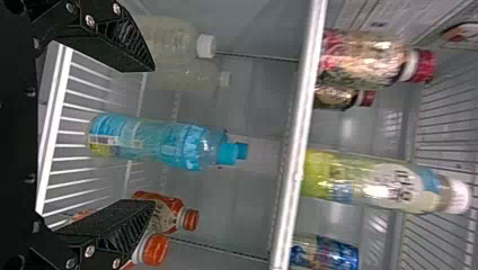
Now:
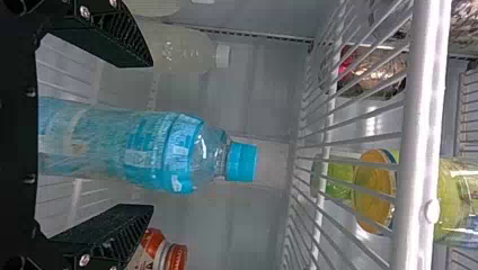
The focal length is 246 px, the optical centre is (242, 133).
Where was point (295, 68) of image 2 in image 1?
[286, 81]
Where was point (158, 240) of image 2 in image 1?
[179, 205]
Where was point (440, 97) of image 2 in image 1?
[305, 125]
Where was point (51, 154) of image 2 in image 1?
[123, 147]
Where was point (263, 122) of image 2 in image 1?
[260, 123]
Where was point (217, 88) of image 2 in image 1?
[225, 97]
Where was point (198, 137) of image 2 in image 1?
[202, 139]
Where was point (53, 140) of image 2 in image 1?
[125, 139]
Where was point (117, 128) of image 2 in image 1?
[158, 133]
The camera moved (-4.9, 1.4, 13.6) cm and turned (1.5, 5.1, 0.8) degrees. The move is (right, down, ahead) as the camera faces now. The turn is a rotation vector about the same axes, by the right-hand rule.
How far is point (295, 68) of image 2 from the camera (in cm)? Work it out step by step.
In image 1: (286, 81)
Lens distortion: small
Without the rotation = (286, 81) rotated by (-1.5, -5.1, -0.8) degrees = (263, 88)
Disparity in x = 263 − 295 = -32 px
Pixels from centre = 263 − 242 = 21 px
Depth = (focal length × move right − pixels from centre × move ahead) / disparity = (246 × (-4.9) − 21 × 13.6) / (-32) = (-1205.4 − 285.6) / (-32) = -1491 / (-32) = 46.6 cm
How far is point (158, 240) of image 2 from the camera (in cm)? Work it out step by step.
In image 1: (179, 205)
Lens distortion: small
Without the rotation = (179, 205) rotated by (-1.5, -5.1, -0.8) degrees = (156, 215)
Disparity in y = 215 − 240 = -25 px
Pixels from centre = 215 − 133 = 82 px
Depth = (focal length × move down − pixels from centre × move ahead) / disparity = (246 × 1.4 − 82 × 13.6) / (-25) = (344.4 − 1115.2) / (-25) = -770.8 / (-25) = 30.8 cm
